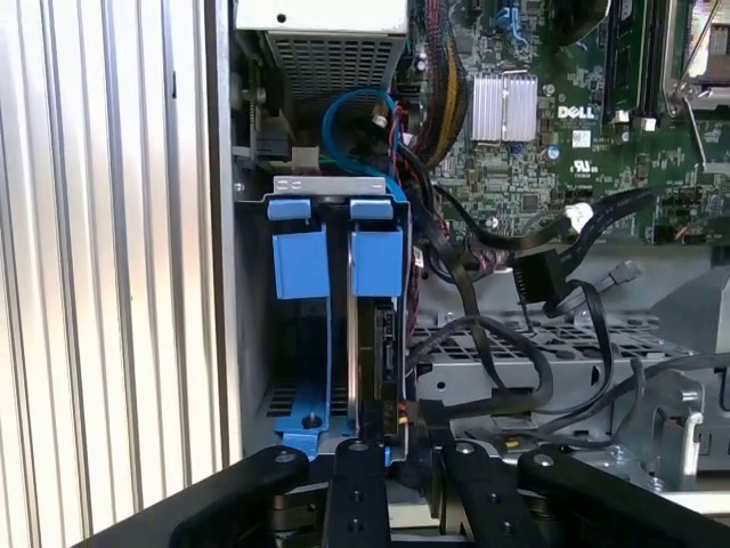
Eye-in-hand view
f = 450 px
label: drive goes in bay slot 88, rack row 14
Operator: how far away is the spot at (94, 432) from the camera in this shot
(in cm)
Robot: 34.6
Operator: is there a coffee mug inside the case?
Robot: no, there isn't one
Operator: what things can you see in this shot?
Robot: an open computer case, green circuit board, heat sink, cables, blue drive holders, ribbed metal surface and black gripper
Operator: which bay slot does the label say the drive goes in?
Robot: slot 88
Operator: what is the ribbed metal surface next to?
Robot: the open computer case
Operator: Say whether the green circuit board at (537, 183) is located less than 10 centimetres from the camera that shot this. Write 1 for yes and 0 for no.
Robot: 0
